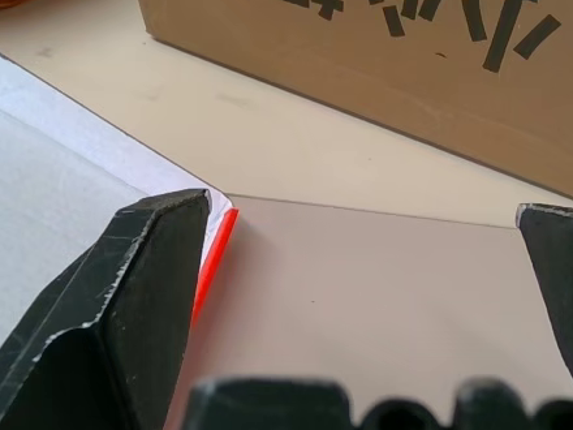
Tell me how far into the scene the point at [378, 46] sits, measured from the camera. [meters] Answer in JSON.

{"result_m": 0.269}

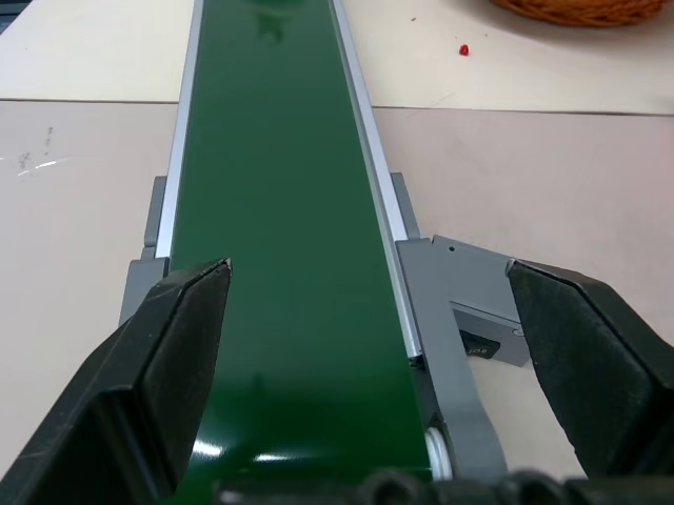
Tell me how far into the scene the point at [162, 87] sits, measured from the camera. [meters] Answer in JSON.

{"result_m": 0.322}

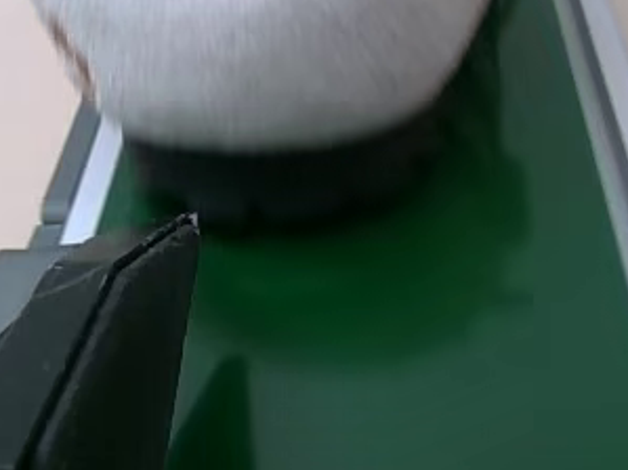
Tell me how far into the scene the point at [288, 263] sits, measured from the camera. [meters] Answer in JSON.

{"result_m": 0.120}

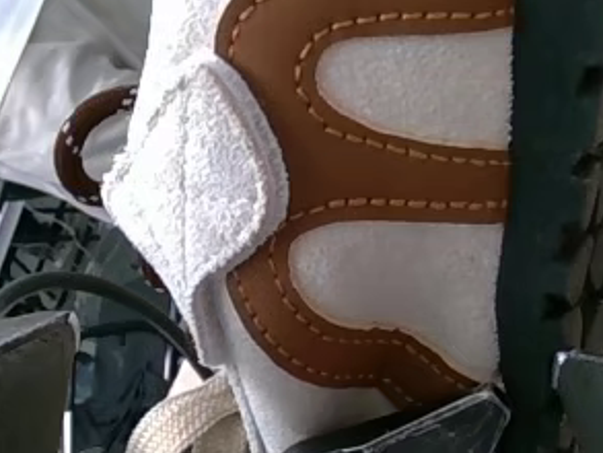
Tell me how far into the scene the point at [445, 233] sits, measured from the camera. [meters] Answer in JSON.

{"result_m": 0.105}

